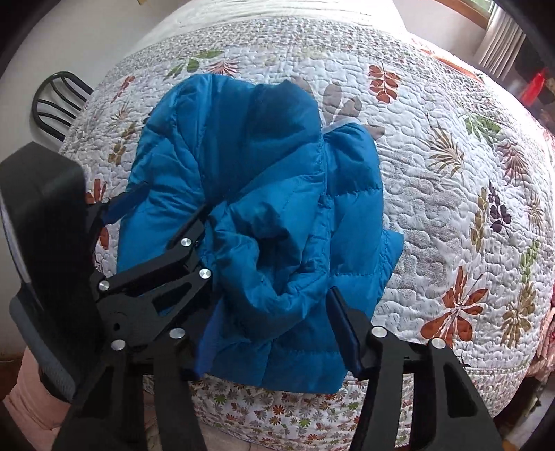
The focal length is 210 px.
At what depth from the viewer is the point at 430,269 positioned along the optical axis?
186 millimetres

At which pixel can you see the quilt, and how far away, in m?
[451, 207], 0.186 m

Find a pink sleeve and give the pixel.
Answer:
[24, 398]

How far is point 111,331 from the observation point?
0.234 feet

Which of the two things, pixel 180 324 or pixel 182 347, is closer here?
pixel 182 347

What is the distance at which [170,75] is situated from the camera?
0.305m

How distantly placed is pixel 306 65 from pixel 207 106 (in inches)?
8.43

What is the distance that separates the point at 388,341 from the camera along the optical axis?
0.220ft

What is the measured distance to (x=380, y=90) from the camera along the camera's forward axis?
0.231m

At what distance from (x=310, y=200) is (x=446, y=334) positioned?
0.233 m

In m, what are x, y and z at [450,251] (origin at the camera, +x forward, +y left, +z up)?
(0.182, -0.196, -0.017)

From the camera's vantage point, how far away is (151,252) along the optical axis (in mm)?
156

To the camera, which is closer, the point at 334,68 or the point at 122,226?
the point at 122,226

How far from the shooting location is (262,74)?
263 millimetres

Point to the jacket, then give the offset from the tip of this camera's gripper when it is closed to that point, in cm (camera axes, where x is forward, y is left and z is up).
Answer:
(242, 156), offset (1.8, 2.7, 9.5)

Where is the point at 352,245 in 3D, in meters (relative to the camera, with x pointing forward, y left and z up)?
(0.148, -0.054, -0.007)

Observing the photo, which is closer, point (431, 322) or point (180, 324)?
point (180, 324)

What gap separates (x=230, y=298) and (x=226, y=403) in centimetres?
17.5

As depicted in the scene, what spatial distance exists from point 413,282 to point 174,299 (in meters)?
0.218

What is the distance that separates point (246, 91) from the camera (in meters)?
0.144
